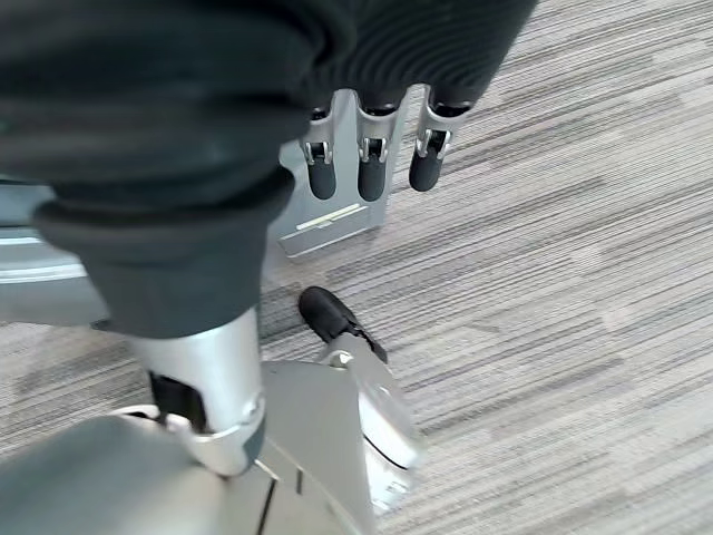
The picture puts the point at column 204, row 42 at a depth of 0.043 m.
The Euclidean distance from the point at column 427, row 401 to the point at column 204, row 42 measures 0.565 m.
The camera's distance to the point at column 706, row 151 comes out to 0.574 m.
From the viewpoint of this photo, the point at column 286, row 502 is 0.128 m away.
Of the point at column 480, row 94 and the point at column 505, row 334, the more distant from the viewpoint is the point at column 505, row 334.
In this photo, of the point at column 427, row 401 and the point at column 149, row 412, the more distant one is the point at column 427, row 401.
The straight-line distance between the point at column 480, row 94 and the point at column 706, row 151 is 0.750 m.
